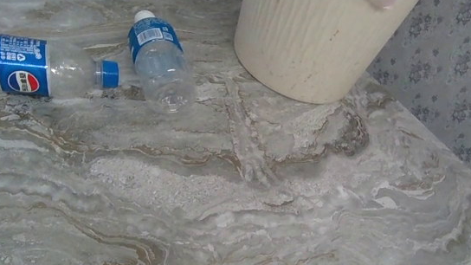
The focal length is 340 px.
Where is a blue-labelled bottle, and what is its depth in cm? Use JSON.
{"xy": [19, 65], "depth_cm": 33.5}
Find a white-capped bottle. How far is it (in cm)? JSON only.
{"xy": [164, 71], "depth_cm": 39.9}
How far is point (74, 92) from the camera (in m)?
0.382
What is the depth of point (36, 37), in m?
0.431
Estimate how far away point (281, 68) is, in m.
0.494
